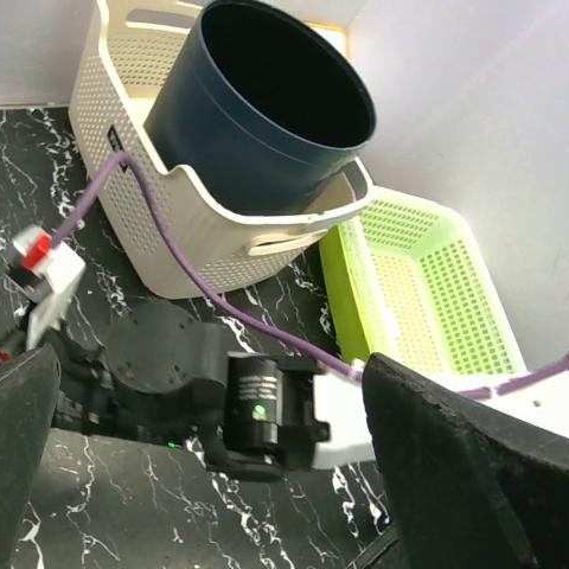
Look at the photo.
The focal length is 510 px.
- Must the end effector translate rightward to align with the large container near (x=228, y=129)? (yes/no)
- Yes
- Along the approach direction, how far must the gripper still advance to reach the large container near (x=228, y=129)?
- It's 34.7 centimetres.
